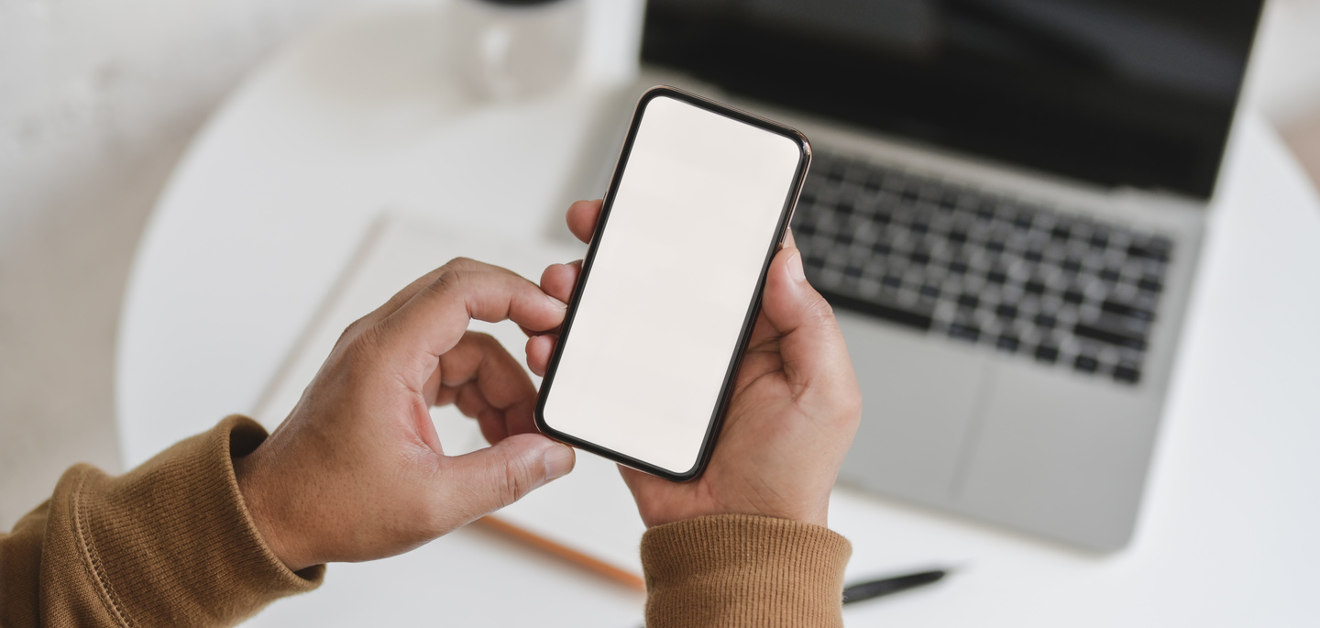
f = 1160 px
The vector from the white notebook at (549, 510) to the laptop keyboard at (981, 267) has a length of 26.1 centimeters.
Looking through the camera, the smartphone is about 43.3 centimeters away.
From the lens, the black pen is about 55.2 centimeters away.
Checking the point at (95, 323) against the laptop keyboard, the one with less depth is the laptop keyboard.
Seen from the camera, the white notebook lies at a depth of 54.7 centimeters.
As the crow flies, the black pen at (891, 585) to the smartphone at (671, 282) is 21.3 centimeters.
